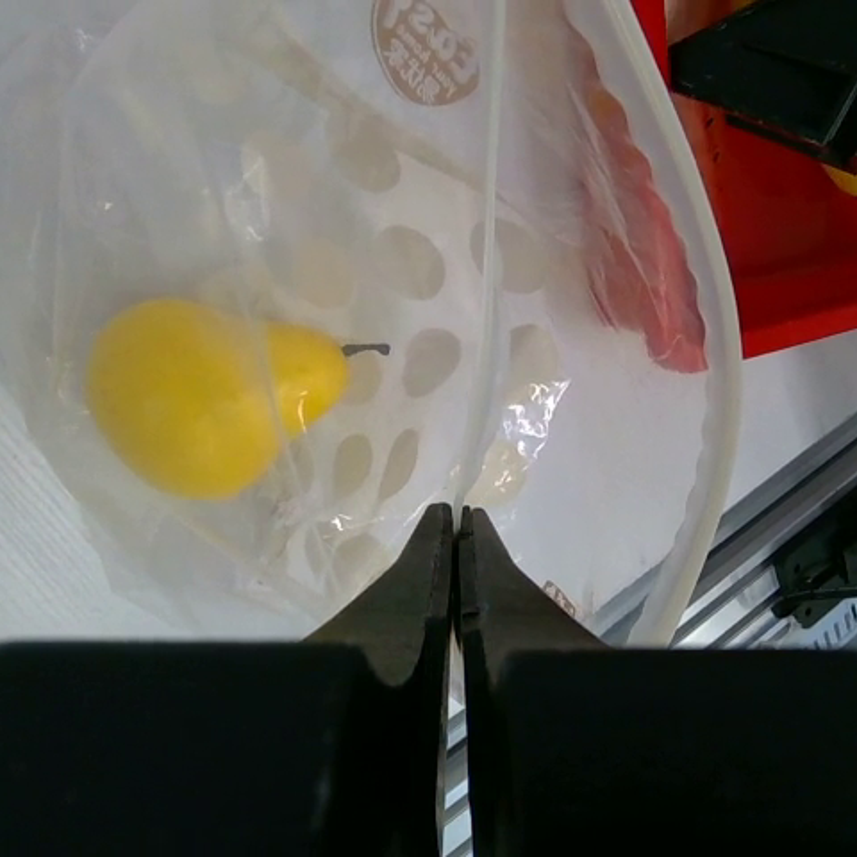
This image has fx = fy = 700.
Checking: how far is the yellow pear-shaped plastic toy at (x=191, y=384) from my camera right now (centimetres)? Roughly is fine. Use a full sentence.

From the lens, the yellow pear-shaped plastic toy at (x=191, y=384) is about 28 centimetres away.

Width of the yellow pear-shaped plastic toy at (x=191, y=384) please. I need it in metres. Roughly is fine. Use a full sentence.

From the image, the width of the yellow pear-shaped plastic toy at (x=191, y=384) is estimated at 0.09 metres.

